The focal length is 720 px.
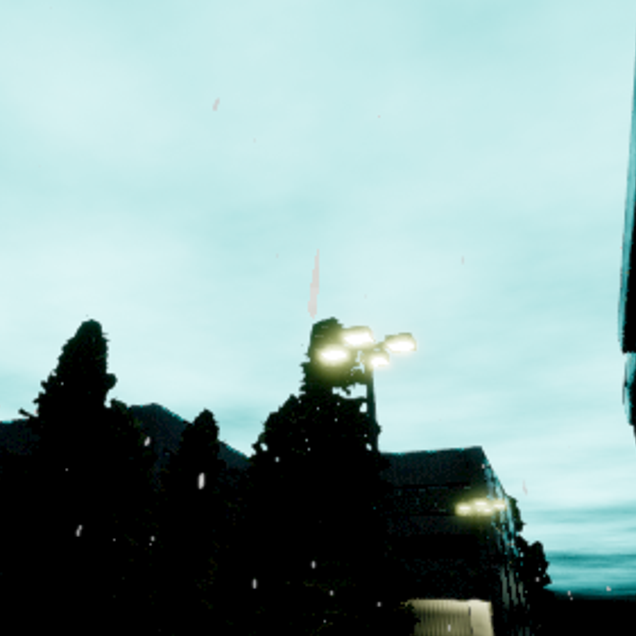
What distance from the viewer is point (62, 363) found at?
30262 millimetres

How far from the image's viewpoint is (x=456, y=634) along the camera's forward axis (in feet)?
134

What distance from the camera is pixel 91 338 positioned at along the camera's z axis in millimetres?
31185

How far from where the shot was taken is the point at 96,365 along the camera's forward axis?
1190 inches
